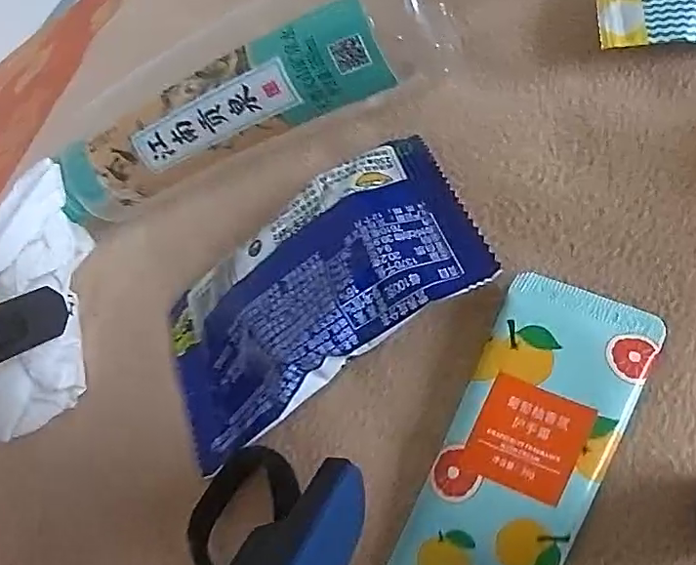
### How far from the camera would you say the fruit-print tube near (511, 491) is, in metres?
0.115 metres.

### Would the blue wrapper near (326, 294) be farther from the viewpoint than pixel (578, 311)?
Yes.

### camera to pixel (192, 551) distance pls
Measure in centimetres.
14.7 centimetres.

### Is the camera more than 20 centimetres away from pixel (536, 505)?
No.

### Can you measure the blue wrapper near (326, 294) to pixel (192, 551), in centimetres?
7.8 centimetres.

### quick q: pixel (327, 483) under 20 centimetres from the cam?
Yes.

